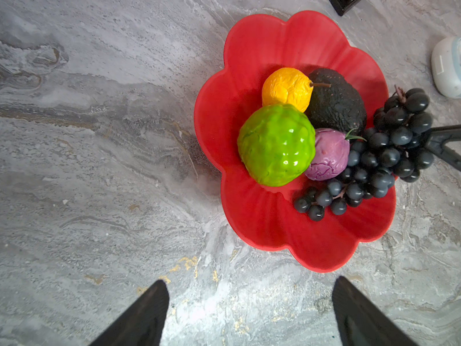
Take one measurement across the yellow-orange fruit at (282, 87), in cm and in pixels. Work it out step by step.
Actual span ≈ 5.2 cm
Edge pixels: (263, 85), (311, 92)
Span in pixels = √((311 - 263)² + (92 - 85)²) = 49 px
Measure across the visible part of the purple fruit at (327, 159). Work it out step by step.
Actual span ≈ 5.3 cm
Edge pixels: (322, 180), (335, 130)
Span in pixels = √((335 - 322)² + (180 - 130)²) = 52 px
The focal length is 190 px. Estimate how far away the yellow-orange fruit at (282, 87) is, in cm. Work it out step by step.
Distance = focal length · actual span / span in pixels = 190 · 5.2 / 49 = 20.2 cm
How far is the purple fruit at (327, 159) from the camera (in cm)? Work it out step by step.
Distance = focal length · actual span / span in pixels = 190 · 5.3 / 52 = 19.4 cm
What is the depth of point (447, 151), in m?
0.19
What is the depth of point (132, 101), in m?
0.19
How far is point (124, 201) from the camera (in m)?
0.18
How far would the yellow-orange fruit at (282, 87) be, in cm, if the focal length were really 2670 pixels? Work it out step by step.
Distance = focal length · actual span / span in pixels = 2670 · 5.2 / 49 = 283.3 cm
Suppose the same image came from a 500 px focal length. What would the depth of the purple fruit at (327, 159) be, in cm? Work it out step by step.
Distance = focal length · actual span / span in pixels = 500 · 5.3 / 52 = 51.0 cm
